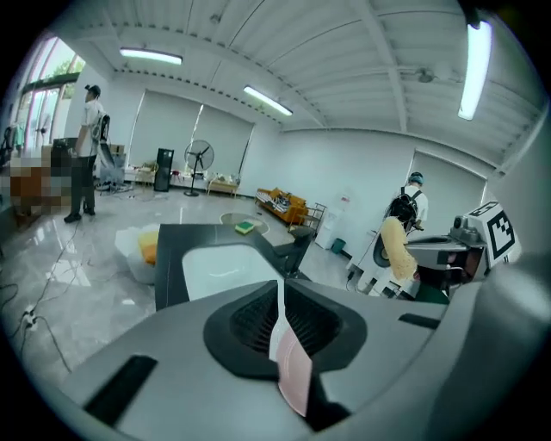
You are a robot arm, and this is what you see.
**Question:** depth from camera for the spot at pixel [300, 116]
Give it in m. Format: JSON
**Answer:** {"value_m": 3.08}

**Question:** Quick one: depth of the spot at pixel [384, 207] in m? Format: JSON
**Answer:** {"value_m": 2.02}

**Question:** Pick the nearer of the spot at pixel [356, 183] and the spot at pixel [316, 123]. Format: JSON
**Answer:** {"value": "spot at pixel [356, 183]"}

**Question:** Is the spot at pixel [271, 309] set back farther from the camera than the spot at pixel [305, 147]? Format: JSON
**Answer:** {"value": false}

